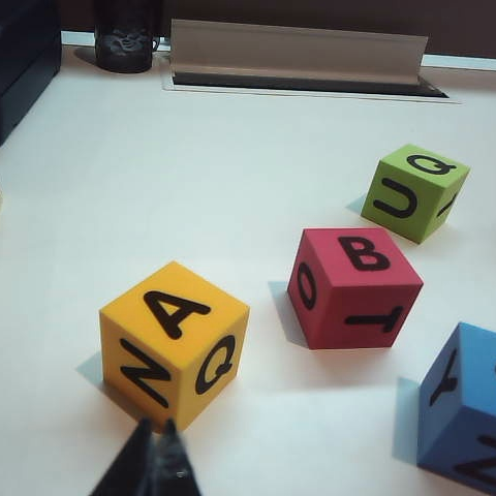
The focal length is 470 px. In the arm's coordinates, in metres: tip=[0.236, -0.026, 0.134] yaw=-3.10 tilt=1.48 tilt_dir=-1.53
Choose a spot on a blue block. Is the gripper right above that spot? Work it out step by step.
Blue block: at (474, 406)
Going straight down, the gripper lands: below the picture
Error right in the picture: about 0.120 m
Error up in the picture: about 0.063 m
Picture right, in the arm's axes = (cos(yaw), sin(yaw)) = (cos(-3.10), sin(-3.10)) = (-0.999, -0.042)
Picture up, in the arm's axes = (-sin(yaw), cos(yaw)) = (0.042, -0.999)
Move = error right * picture right + error up * picture up = 0.120 * (-0.999, -0.042) + 0.063 * (0.042, -0.999) = (-0.117, -0.068) m
Target = tip + move = (0.236, -0.026) + (-0.117, -0.068) = (0.119, -0.094) m
Length of the move = sqrt((-0.117)^2 + (-0.068)^2) = 0.135 m
Lined up (within 0.02 m)? 0.135 >= 0.02, so no
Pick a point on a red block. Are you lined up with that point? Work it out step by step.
Red block: at (353, 286)
Going straight down, the gripper lands: below the picture
Error right in the picture: about 0.089 m
Error up in the picture: about 0.130 m
Picture right, in the arm's axes = (cos(yaw), sin(yaw)) = (cos(-3.10), sin(-3.10)) = (-0.999, -0.042)
Picture up, in the arm's axes = (-sin(yaw), cos(yaw)) = (0.042, -0.999)
Move = error right * picture right + error up * picture up = 0.089 * (-0.999, -0.042) + 0.130 * (0.042, -0.999) = (-0.083, -0.134) m
Target = tip + move = (0.236, -0.026) + (-0.083, -0.134) = (0.153, -0.160) m
Length of the move = sqrt((-0.083)^2 + (-0.134)^2) = 0.158 m
Lined up (within 0.02 m)? 0.158 >= 0.02, so no
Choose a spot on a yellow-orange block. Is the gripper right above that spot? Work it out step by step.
Yellow-orange block: at (174, 342)
Going straight down, the gripper lands: below the picture
Error right in the picture: about -0.001 m
Error up in the picture: about 0.084 m
Picture right, in the arm's axes = (cos(yaw), sin(yaw)) = (cos(-3.10), sin(-3.10)) = (-0.999, -0.042)
Picture up, in the arm's axes = (-sin(yaw), cos(yaw)) = (0.042, -0.999)
Move = error right * picture right + error up * picture up = -0.001 * (-0.999, -0.042) + 0.084 * (0.042, -0.999) = (0.005, -0.084) m
Target = tip + move = (0.236, -0.026) + (0.005, -0.084) = (0.241, -0.110) m
Length of the move = sqrt(0.005^2 + (-0.084)^2) = 0.084 m
Lined up (within 0.02 m)? 0.084 >= 0.02, so no
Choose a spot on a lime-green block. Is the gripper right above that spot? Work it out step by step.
Lime-green block: at (412, 190)
Going straight down, the gripper lands: below the picture
Error right in the picture: about 0.165 m
Error up in the picture: about 0.255 m
Picture right, in the arm's axes = (cos(yaw), sin(yaw)) = (cos(-3.10), sin(-3.10)) = (-0.999, -0.042)
Picture up, in the arm's axes = (-sin(yaw), cos(yaw)) = (0.042, -0.999)
Move = error right * picture right + error up * picture up = 0.165 * (-0.999, -0.042) + 0.255 * (0.042, -0.999) = (-0.154, -0.262) m
Target = tip + move = (0.236, -0.026) + (-0.154, -0.262) = (0.082, -0.288) m
Length of the move = sqrt((-0.154)^2 + (-0.262)^2) = 0.304 m
Lined up (within 0.02 m)? 0.304 >= 0.02, so no
